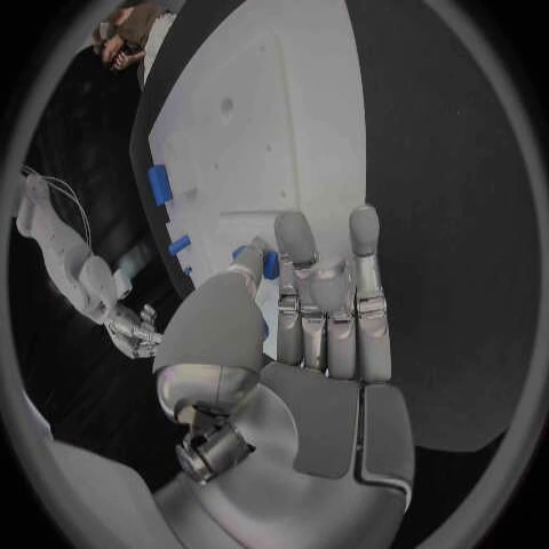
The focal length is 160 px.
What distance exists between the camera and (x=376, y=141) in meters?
0.077

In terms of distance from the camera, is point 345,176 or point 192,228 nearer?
point 345,176

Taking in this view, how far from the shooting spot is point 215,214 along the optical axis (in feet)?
0.669

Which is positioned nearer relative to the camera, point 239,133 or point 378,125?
point 378,125

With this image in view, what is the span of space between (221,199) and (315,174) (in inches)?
4.88

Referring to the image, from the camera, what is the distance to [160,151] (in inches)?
8.46

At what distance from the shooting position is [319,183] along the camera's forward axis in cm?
11.5

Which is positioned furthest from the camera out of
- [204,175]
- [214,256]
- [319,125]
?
[214,256]

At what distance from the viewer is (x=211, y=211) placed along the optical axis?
0.680ft

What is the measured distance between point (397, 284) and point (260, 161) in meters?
0.149

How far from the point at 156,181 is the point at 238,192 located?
0.660 feet

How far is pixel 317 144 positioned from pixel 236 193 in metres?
0.100

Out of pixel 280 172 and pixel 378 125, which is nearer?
pixel 378 125

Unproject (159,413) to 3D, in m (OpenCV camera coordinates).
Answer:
(-0.603, 0.569, 0.545)

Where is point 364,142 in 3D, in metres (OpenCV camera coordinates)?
(0.059, -0.072, 0.082)

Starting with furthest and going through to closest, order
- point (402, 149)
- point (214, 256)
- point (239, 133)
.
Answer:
point (214, 256)
point (239, 133)
point (402, 149)

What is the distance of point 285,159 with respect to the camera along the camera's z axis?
0.388ft

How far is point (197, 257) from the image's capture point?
0.295 metres

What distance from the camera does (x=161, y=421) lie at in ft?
1.696

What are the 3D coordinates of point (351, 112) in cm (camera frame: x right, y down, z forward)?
(5.0, -8.7, 7.7)

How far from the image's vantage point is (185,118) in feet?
0.484

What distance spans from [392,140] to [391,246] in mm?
62

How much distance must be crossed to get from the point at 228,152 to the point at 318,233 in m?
0.116
